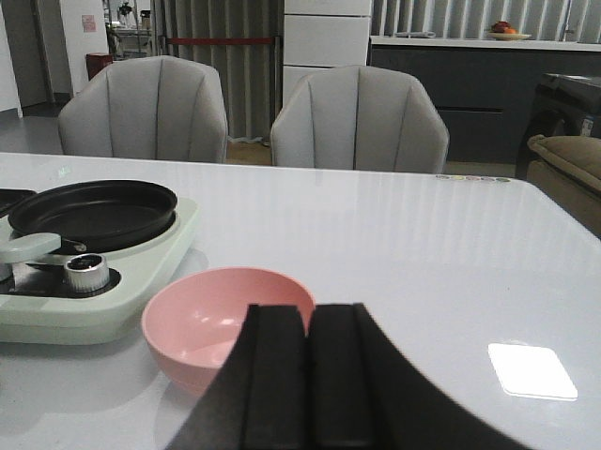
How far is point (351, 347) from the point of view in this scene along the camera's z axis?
3.79 inches

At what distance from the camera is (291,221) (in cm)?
67.3

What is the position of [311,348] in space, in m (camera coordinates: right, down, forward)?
(0.003, 0.029, 0.099)

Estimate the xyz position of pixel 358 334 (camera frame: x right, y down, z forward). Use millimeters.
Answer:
(13, 26, 100)

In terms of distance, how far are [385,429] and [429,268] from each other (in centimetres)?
50.6

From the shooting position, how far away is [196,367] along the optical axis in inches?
11.81

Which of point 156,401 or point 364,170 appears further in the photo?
point 364,170

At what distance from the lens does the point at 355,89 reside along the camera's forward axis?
1.337 meters

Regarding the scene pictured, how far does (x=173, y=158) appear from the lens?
1.387 metres

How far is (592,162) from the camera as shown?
1.347 meters

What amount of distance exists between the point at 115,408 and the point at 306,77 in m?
1.124

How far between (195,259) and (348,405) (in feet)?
1.622

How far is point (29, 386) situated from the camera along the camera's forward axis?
36.0 centimetres

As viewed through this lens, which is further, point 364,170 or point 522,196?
point 364,170

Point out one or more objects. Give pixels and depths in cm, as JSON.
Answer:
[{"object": "pink bowl", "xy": [212, 324], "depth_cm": 40.0}]

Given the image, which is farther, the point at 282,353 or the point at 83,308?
the point at 83,308

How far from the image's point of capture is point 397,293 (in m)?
0.501

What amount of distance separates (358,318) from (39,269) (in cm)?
37.9
